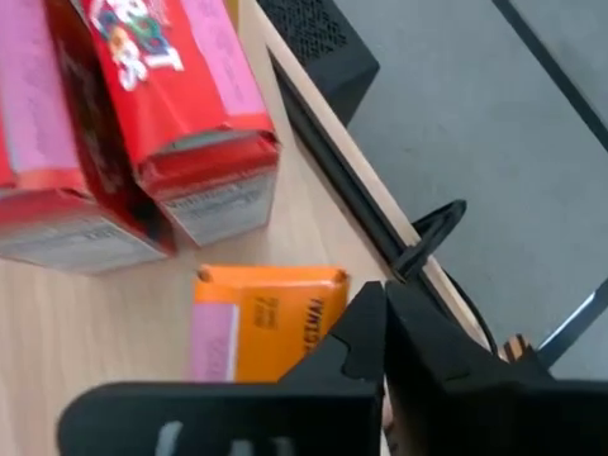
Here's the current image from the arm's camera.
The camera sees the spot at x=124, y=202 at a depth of 13.0 centimeters.
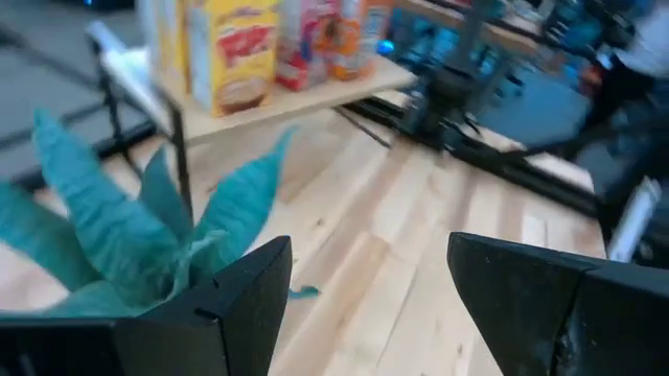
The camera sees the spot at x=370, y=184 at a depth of 61.2 centimeters.
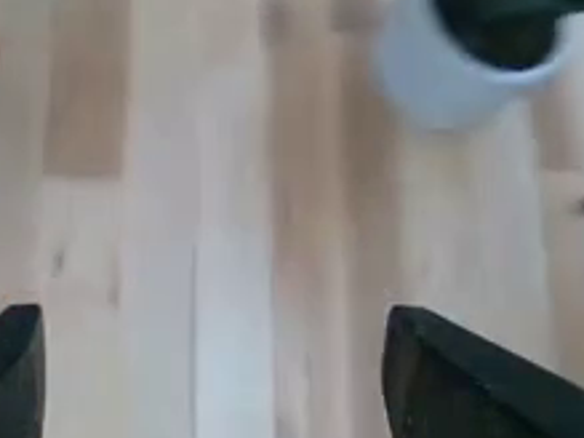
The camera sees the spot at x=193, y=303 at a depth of 48.2 centimeters.
